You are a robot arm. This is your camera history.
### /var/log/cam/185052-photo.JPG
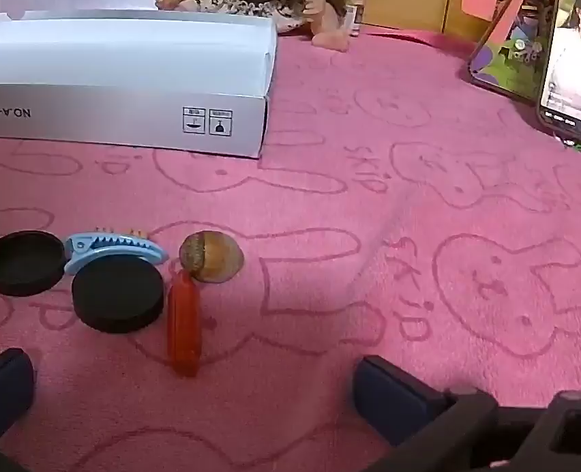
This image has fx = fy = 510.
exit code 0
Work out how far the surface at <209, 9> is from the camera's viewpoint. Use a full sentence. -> Judging by eye, the surface at <209, 9> is 0.546 metres from the camera.
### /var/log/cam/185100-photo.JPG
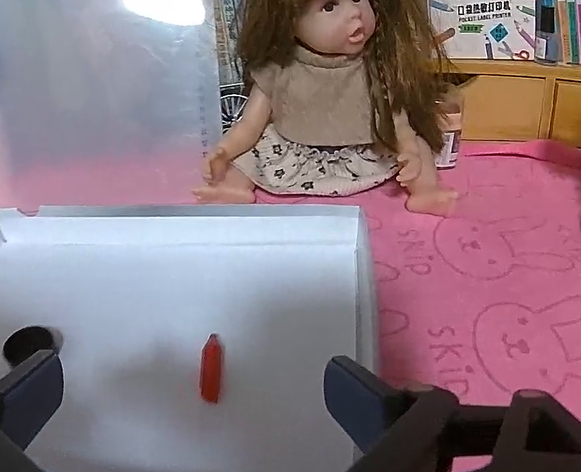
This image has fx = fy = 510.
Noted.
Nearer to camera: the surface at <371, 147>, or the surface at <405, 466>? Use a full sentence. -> Depth-wise, of the surface at <371, 147> and the surface at <405, 466>, the nearer is the surface at <405, 466>.
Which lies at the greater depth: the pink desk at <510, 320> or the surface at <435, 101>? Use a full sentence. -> From the camera's viewpoint, the farther of the pink desk at <510, 320> and the surface at <435, 101> is the surface at <435, 101>.
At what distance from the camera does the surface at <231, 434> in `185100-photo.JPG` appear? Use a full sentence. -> Seen from the camera, the surface at <231, 434> in `185100-photo.JPG` lies at a depth of 0.241 metres.
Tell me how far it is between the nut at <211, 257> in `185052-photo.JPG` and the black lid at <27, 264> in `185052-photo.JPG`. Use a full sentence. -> The segment joining the nut at <211, 257> in `185052-photo.JPG` and the black lid at <27, 264> in `185052-photo.JPG` has a length of 0.074 metres.
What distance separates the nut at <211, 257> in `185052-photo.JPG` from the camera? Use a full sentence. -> The nut at <211, 257> in `185052-photo.JPG` has a depth from the camera of 0.192 metres.
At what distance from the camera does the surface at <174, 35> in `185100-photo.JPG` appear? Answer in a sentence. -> The camera's distance to the surface at <174, 35> in `185100-photo.JPG` comes out to 0.436 metres.
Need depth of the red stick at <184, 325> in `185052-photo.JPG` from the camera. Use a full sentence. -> The red stick at <184, 325> in `185052-photo.JPG` lies at roughly 0.166 metres from the camera.
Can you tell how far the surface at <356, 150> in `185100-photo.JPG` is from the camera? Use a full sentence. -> The z-distance from the camera to the surface at <356, 150> in `185100-photo.JPG` is 0.446 metres.
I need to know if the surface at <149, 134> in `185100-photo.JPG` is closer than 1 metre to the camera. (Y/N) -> Y
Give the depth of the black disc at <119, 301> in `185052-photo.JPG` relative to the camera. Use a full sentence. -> The depth of the black disc at <119, 301> in `185052-photo.JPG` is 0.173 metres.
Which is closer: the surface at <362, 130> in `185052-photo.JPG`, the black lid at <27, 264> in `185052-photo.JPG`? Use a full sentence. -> Between the surface at <362, 130> in `185052-photo.JPG` and the black lid at <27, 264> in `185052-photo.JPG`, the one that comes first in depth is the black lid at <27, 264> in `185052-photo.JPG`.
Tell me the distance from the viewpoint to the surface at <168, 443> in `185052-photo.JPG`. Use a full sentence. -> In camera coordinates, the surface at <168, 443> in `185052-photo.JPG` has a depth of 0.139 metres.
